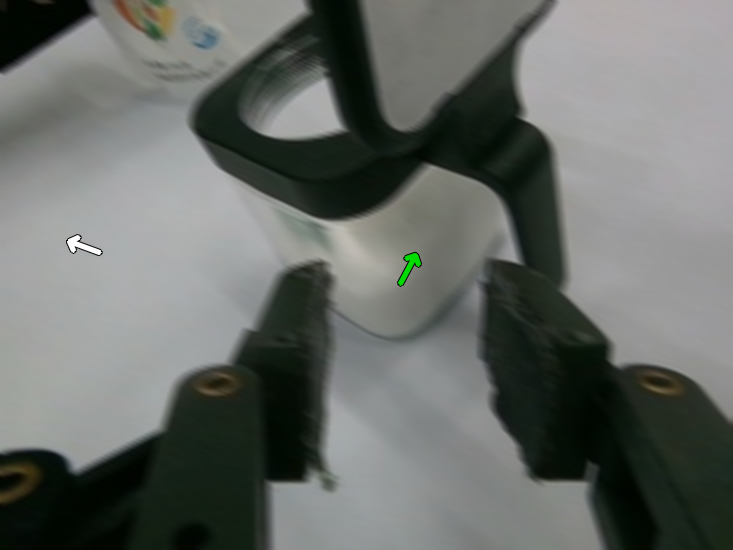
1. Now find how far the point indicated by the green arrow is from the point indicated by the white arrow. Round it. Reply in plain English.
Close to 21 cm.
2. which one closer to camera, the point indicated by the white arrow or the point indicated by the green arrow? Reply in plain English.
Going with the point indicated by the green arrow.
